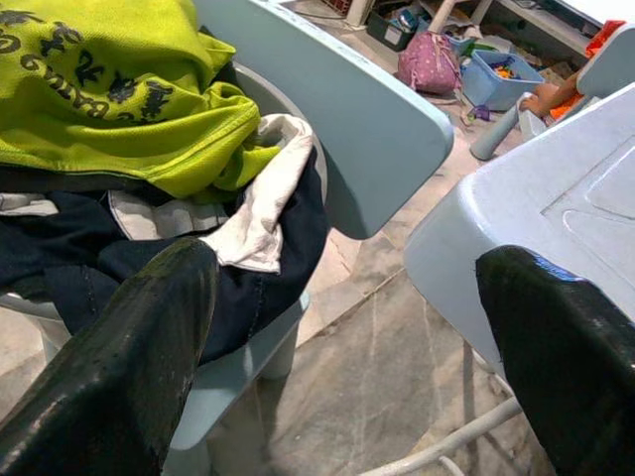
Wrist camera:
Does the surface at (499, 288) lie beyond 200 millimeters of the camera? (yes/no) No
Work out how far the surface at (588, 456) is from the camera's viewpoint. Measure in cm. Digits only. 6.7
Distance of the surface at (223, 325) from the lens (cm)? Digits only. 24.3
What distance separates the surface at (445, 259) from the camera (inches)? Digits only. 5.7
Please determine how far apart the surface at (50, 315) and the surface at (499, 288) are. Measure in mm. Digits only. 246
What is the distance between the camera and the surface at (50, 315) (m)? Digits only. 0.232
